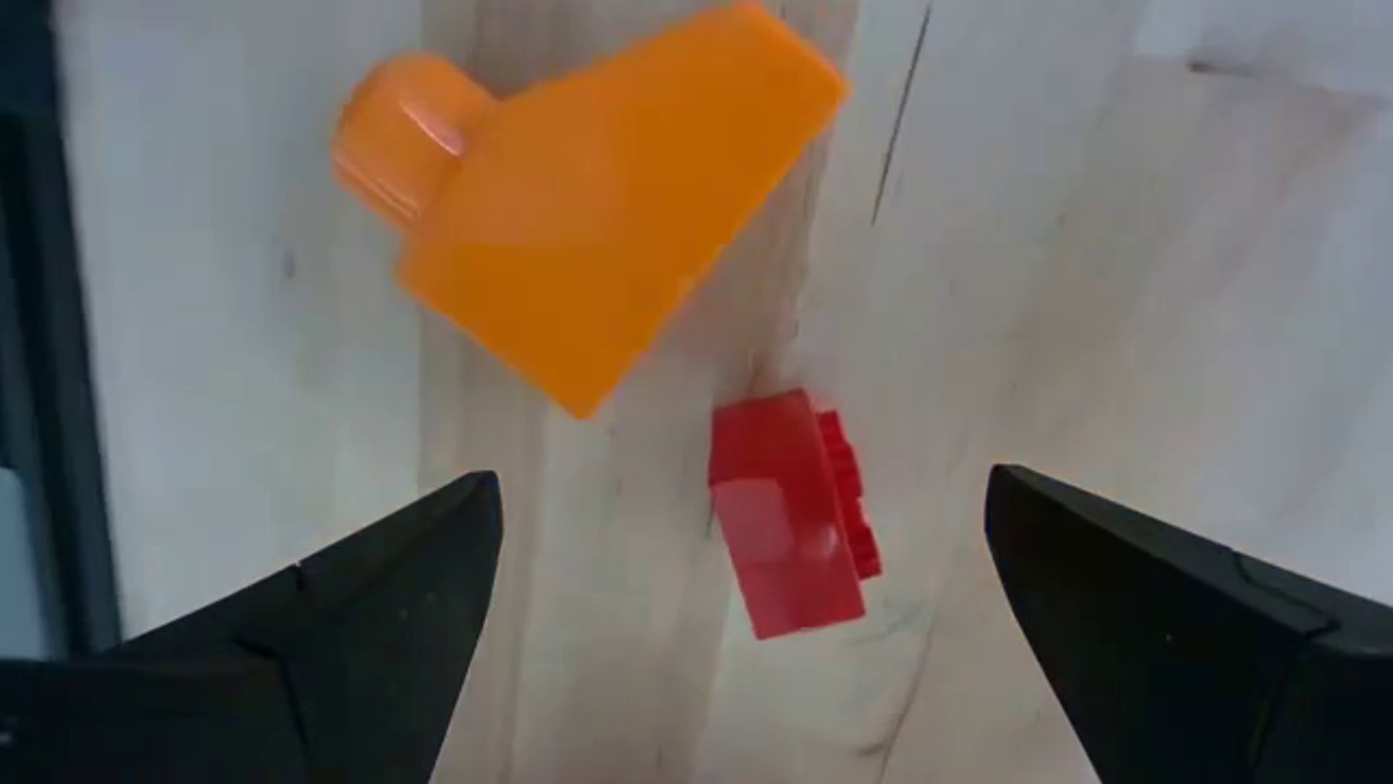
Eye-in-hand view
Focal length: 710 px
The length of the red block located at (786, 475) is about four centimetres.
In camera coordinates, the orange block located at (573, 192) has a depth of ten centimetres.
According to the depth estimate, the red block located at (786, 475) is eleven centimetres from the camera.
